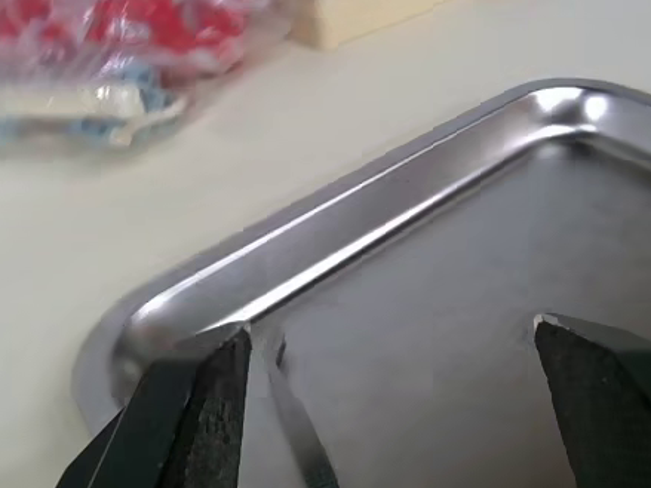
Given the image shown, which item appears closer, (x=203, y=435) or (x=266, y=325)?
(x=203, y=435)

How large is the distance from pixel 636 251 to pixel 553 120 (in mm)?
89

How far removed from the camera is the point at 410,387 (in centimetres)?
18.4

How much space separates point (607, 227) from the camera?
238 mm

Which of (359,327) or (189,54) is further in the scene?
(189,54)

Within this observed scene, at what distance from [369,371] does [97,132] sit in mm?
208

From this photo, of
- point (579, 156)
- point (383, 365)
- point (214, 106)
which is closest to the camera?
point (383, 365)

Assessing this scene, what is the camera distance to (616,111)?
27.2cm

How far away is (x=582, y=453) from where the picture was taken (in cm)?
8.5

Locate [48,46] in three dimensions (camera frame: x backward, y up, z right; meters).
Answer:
(-0.317, 0.104, -0.146)

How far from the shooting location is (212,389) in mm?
76

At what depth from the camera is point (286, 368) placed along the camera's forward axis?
0.199 metres

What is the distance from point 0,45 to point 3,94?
0.084 ft

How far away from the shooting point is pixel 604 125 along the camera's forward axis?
278 mm

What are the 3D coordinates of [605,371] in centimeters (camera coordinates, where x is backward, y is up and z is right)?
(-7.6, -1.7, 3.7)

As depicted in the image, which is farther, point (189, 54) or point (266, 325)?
point (189, 54)

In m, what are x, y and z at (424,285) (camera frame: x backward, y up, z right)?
(-0.224, -0.016, 0.038)

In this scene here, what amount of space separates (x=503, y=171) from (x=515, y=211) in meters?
0.032

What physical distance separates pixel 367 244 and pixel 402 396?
7.9 centimetres

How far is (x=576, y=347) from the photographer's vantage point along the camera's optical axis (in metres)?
0.086

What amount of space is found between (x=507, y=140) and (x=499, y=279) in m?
0.089

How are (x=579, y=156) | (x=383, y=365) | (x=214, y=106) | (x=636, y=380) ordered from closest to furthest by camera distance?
(x=636, y=380) < (x=383, y=365) < (x=579, y=156) < (x=214, y=106)

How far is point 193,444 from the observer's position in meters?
0.067
